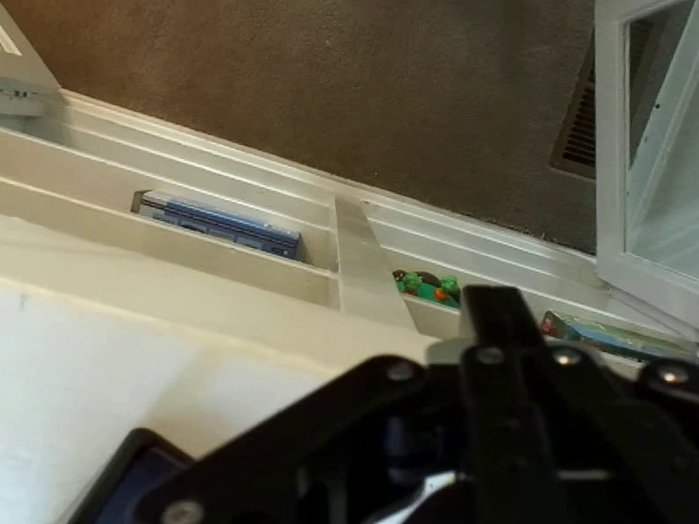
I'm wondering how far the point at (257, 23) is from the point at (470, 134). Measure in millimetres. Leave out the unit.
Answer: 439
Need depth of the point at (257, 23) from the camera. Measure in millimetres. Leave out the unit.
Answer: 1165
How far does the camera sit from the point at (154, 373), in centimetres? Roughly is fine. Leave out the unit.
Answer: 17
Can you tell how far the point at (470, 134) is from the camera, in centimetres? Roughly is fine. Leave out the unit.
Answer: 121
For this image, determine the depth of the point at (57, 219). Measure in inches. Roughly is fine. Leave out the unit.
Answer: 22
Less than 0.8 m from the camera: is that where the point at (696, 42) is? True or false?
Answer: false
